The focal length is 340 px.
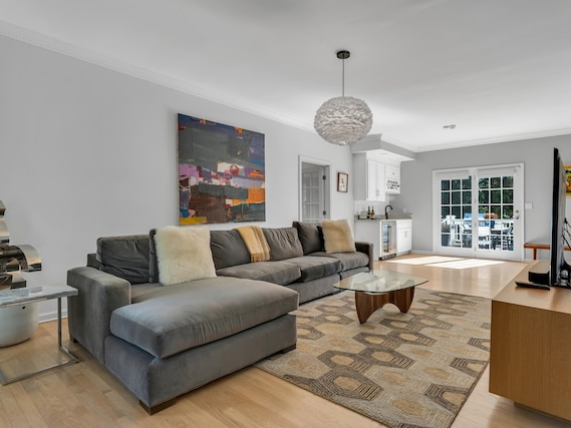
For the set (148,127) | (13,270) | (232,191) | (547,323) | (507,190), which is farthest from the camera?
(507,190)

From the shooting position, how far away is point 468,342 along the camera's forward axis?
2.55 meters

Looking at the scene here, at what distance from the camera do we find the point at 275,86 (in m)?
4.18

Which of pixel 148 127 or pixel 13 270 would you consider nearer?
pixel 13 270

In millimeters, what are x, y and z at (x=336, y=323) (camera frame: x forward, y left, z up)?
(2989, -457, -972)

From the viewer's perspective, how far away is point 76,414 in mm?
1709

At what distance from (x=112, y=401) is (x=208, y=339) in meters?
0.58

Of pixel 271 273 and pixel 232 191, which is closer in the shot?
pixel 271 273

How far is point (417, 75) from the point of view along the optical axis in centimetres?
377

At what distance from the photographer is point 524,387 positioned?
1.60m

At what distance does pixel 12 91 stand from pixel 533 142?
791cm

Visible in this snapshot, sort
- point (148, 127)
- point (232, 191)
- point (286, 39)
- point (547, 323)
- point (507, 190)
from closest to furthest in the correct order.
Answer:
point (547, 323) → point (286, 39) → point (148, 127) → point (232, 191) → point (507, 190)

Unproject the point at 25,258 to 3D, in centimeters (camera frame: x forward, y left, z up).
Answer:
(241, 181, -31)

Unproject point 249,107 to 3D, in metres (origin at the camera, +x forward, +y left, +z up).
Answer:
(4.85, 0.51, 1.52)

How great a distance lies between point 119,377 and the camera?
1.88 meters

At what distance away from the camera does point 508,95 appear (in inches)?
173

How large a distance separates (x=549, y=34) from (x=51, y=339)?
484 centimetres

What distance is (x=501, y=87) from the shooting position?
162 inches

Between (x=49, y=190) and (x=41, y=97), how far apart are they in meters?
0.83

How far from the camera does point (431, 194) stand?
7.65 meters

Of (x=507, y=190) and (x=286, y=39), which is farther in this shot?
(x=507, y=190)

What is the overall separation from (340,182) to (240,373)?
197 inches

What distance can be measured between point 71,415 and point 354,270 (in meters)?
3.34
